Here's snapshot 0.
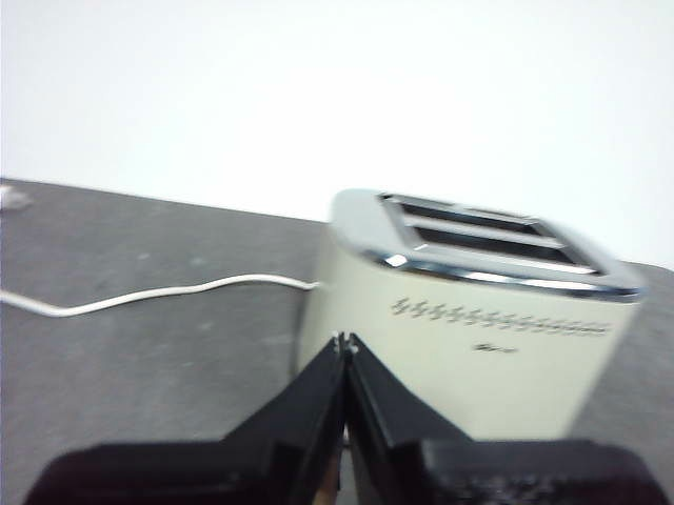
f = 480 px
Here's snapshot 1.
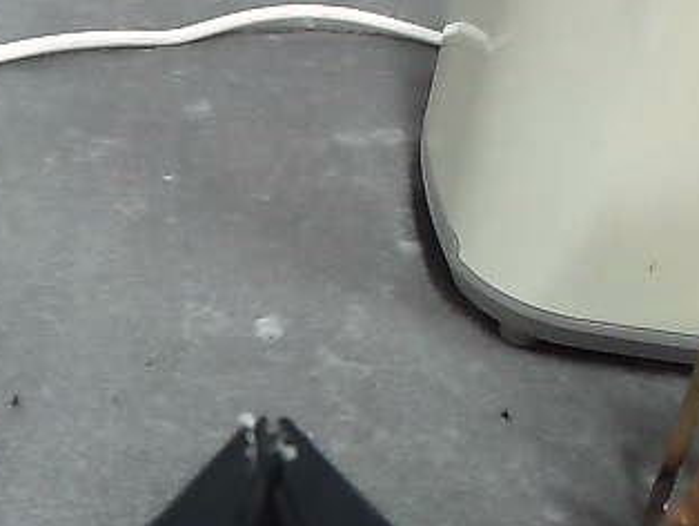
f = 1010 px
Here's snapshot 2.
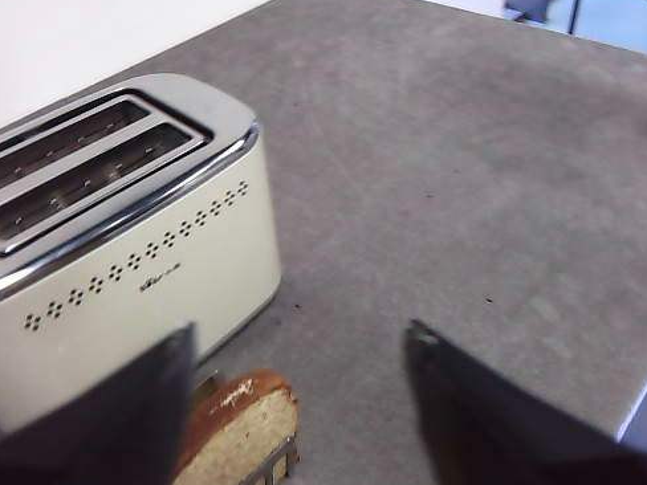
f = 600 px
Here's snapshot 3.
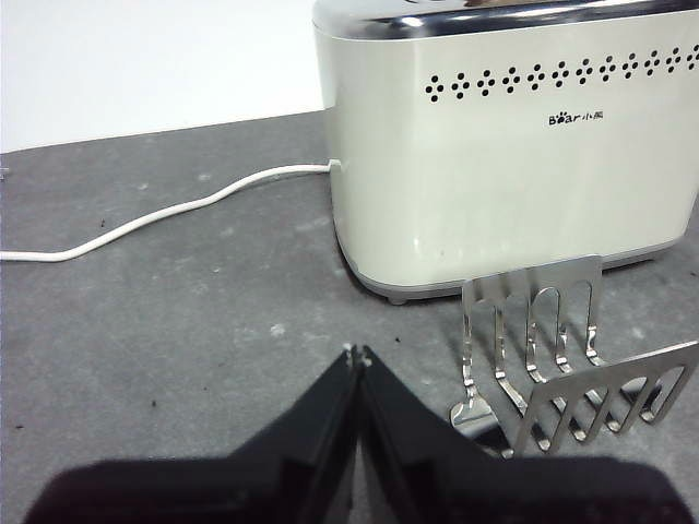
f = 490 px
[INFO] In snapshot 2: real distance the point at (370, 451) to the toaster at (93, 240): 0.239 m.
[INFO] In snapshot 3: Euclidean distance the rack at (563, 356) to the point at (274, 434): 0.243 m.
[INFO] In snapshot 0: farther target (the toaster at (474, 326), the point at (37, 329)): The point at (37, 329).
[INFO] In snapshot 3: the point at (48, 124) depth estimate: 0.677 m.
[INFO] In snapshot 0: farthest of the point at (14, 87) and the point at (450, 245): The point at (14, 87).
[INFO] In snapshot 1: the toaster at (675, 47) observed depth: 0.265 m.
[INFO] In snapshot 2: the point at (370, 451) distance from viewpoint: 0.432 m.
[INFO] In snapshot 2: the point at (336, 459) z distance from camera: 0.430 m.
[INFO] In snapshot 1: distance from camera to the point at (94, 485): 0.269 m.
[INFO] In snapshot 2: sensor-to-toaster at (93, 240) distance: 0.348 m.
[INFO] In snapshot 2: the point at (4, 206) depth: 0.370 m.
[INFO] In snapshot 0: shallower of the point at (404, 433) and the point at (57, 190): The point at (404, 433).
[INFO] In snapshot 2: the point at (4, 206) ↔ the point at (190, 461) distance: 0.204 m.
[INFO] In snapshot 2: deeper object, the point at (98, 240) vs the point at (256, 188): The point at (256, 188).
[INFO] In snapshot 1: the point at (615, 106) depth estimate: 0.277 m.
